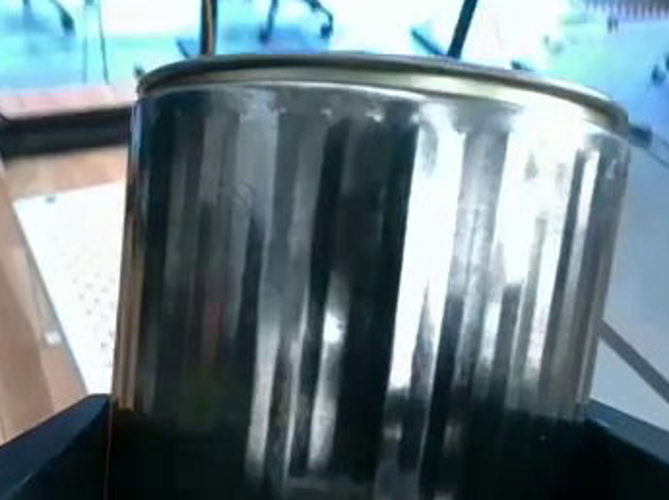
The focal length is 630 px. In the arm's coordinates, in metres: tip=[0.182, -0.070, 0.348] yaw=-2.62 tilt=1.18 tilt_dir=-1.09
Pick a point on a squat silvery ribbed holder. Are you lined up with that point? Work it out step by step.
Squat silvery ribbed holder: pixel (369, 330)
Where the gripper would land, going straight down: (344, 416)
Offset right in the image: about -0.005 m (measured parallel to the ground, though from here the point appears right of the landing spot)
Offset up in the image: about -0.018 m (measured parallel to the ground, though from here the point appears above the landing spot)
Image right, in the arm's axes = (cos(yaw), sin(yaw)) = (cos(-2.62), sin(-2.62)) = (-0.867, -0.498)
Image up, in the arm's axes = (-sin(yaw), cos(yaw)) = (0.498, -0.867)
Move = offset right * image right + offset up * image up = -0.005 * (-0.867, -0.498) + (-0.018) * (0.498, -0.867) = (-0.005, 0.018) m
Target = tip + move = (0.182, -0.070) + (-0.005, 0.018) = (0.177, -0.052) m
Length of the move = sqrt((-0.005)^2 + 0.018^2) = 0.019 m
Lined up (within 0.02 m)? 0.019 < 0.02, so yes
